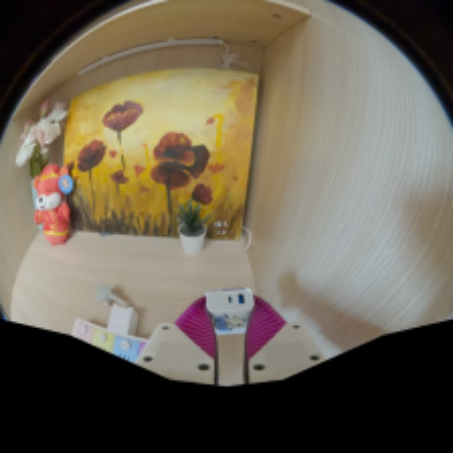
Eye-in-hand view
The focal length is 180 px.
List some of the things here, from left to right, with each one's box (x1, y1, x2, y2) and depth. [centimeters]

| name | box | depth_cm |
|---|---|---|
| poppy flower painting | [65, 69, 259, 239] | 33.5 |
| colorful power strip | [73, 320, 148, 364] | 17.7 |
| white plug adapter | [107, 303, 138, 336] | 21.4 |
| potted green plant | [176, 200, 210, 255] | 38.8 |

